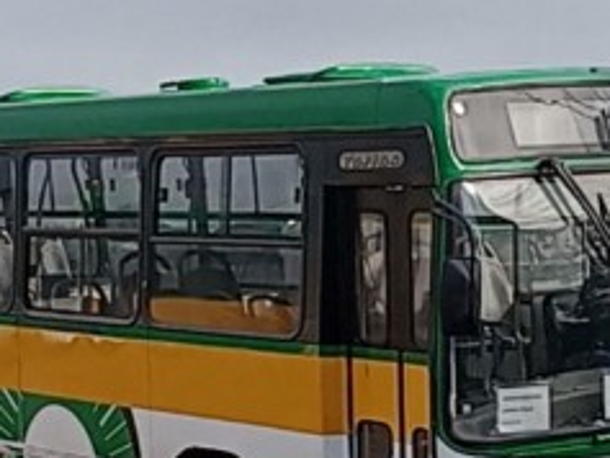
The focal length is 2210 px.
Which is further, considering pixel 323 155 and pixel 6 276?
pixel 6 276

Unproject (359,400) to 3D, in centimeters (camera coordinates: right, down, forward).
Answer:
(28, 88, 1138)

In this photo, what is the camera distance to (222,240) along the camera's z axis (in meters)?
12.3

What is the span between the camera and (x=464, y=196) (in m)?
10.8

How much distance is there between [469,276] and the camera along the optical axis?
35.3ft

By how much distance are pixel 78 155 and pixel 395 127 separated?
3.04 metres

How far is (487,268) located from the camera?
35.5 feet

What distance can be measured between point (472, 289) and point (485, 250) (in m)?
0.21

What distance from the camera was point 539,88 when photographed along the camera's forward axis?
37.1ft

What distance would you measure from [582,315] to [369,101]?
1.54 m

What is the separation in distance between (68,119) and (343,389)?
3.16m

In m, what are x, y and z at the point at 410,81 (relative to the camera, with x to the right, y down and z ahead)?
(0.53, -0.75, 11.21)

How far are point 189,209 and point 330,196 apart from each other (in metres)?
1.28

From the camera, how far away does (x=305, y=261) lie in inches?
458

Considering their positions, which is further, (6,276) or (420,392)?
(6,276)

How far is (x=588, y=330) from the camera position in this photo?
11.1m

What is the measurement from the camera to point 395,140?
36.5 feet

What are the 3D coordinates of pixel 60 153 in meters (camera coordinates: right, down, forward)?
(-1.52, -0.47, 13.74)

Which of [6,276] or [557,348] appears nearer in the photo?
[557,348]

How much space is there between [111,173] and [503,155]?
3.07 m

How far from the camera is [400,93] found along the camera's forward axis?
36.6ft
